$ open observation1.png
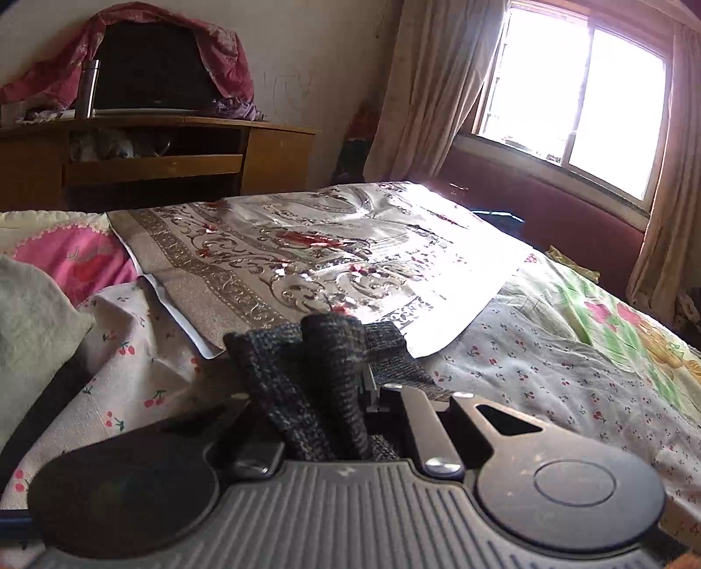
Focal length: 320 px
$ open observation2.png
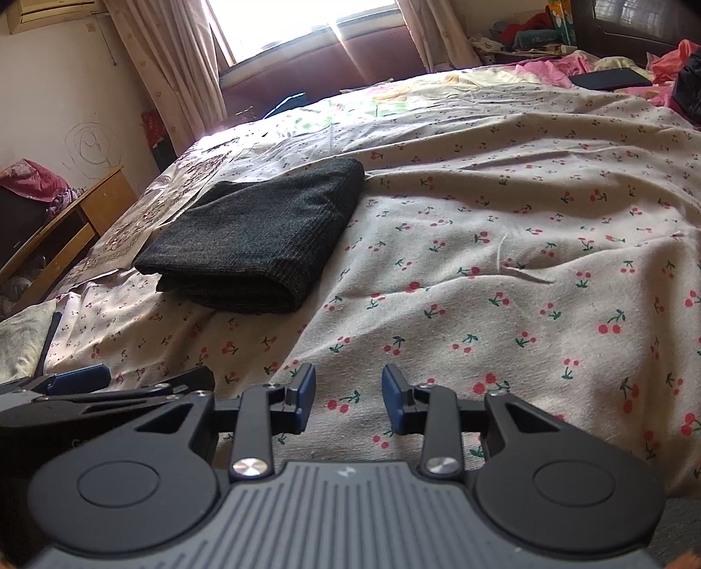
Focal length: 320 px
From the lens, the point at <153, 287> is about 35.7 cm away.
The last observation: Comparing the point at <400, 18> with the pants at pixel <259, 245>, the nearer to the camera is the pants at pixel <259, 245>.
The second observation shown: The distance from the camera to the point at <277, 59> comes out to 186.3 cm.
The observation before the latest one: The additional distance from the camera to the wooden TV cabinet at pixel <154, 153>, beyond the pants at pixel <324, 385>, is 75.3 cm.
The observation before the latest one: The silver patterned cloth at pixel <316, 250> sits 44.2 cm from the camera.
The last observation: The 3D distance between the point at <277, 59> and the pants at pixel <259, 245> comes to 231.5 cm.
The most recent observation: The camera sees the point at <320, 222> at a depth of 28.7 cm.
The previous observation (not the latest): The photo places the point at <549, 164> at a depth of 170.4 cm.
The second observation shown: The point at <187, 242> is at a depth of 32.2 cm.
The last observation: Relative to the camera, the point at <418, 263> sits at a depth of 23.0 cm.
